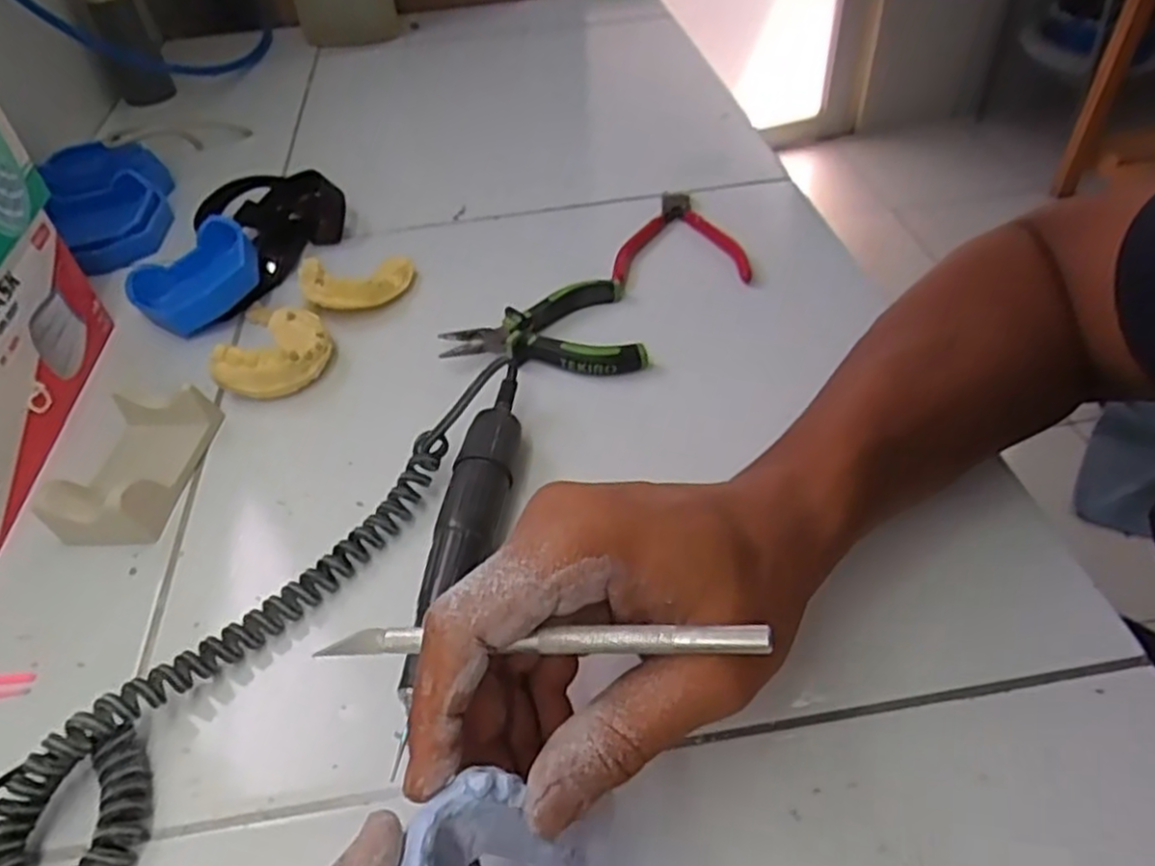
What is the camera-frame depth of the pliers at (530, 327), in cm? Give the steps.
Edges: (439, 336), (648, 363)
Actual size across the view ≈ 12.2 cm
Size in pixels = sqrt((648 - 439)^2 + (363 - 336)^2) = 211 px
Focal length ≈ 760 px
Depth = focal length * actual size / size in pixels = 760 * 12.2 / 211 = 43.9 cm
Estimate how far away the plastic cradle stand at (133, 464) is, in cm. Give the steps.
Edges: (196, 387), (70, 544)
Actual size across the view ≈ 10.0 cm
Size in pixels = sqrt((196 - 70)^2 + (544 - 387)^2) = 201 px
Depth = focal length * actual size / size in pixels = 760 * 10.0 / 201 = 37.8 cm
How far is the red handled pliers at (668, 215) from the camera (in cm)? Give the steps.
Edges: (612, 267), (751, 264)
Actual size across the view ≈ 9.3 cm
Size in pixels = sqrt((751 - 612)^2 + (267 - 264)^2) = 139 px
Depth = focal length * actual size / size in pixels = 760 * 9.3 / 139 = 50.8 cm
